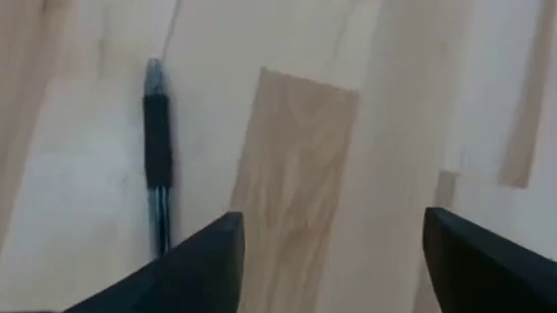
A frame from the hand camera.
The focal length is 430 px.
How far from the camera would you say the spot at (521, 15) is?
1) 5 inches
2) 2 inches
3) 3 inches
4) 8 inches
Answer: 4
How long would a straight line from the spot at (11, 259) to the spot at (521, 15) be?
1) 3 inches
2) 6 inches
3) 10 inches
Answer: 3
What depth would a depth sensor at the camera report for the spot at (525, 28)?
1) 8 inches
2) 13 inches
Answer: 1
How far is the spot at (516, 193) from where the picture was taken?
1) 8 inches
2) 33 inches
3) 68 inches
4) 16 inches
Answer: 1
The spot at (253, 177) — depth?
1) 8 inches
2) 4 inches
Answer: 1
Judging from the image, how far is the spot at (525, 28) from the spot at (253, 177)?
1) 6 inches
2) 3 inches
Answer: 1
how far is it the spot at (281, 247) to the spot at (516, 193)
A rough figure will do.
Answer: 5 inches
